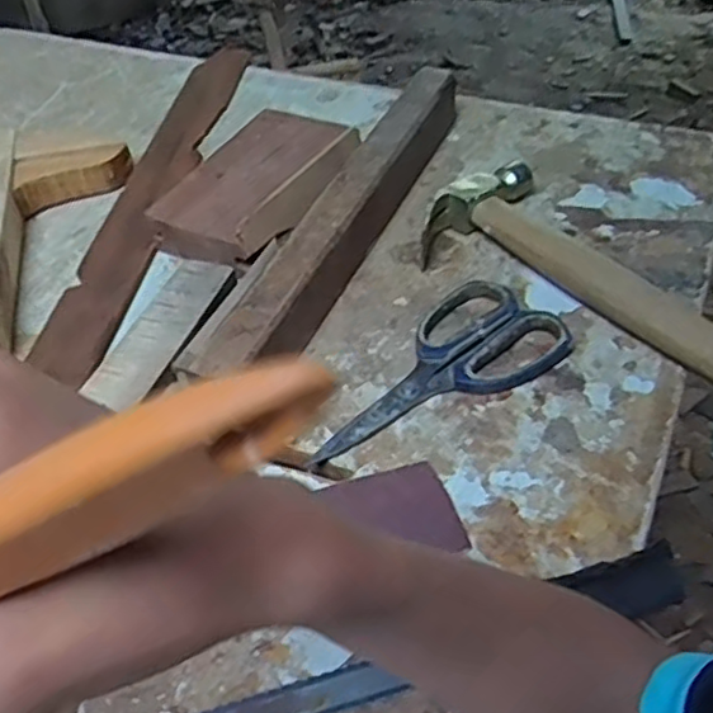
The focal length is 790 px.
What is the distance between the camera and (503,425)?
473mm

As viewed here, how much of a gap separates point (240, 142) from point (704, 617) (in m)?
0.97

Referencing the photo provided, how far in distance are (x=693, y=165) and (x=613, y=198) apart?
87 mm

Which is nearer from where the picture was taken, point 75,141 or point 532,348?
point 532,348

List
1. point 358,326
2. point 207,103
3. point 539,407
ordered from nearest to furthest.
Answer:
1. point 539,407
2. point 358,326
3. point 207,103

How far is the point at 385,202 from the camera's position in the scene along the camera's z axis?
0.61 meters

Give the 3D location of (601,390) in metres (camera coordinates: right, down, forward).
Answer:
(0.152, 0.021, 0.486)

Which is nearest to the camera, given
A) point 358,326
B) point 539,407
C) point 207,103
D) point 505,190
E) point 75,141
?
point 539,407

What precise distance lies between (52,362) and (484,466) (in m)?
0.29

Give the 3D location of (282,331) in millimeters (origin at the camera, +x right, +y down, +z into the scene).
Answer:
(-45, -15, 485)

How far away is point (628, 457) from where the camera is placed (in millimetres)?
449

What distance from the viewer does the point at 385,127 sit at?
637 mm

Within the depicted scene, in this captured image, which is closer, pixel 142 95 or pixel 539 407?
pixel 539 407

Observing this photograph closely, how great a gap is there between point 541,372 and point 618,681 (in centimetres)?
24.8

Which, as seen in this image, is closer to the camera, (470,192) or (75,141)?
(470,192)

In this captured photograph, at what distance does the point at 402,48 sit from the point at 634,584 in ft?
8.61

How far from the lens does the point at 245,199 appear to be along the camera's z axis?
0.61m

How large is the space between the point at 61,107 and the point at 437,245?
1.418 ft

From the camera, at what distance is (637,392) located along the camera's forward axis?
19.05 inches

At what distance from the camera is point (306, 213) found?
1.846 feet

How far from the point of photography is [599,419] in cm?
46.9

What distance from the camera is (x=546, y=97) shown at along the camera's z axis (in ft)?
8.04

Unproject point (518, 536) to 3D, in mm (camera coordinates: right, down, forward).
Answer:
(87, 96, 417)
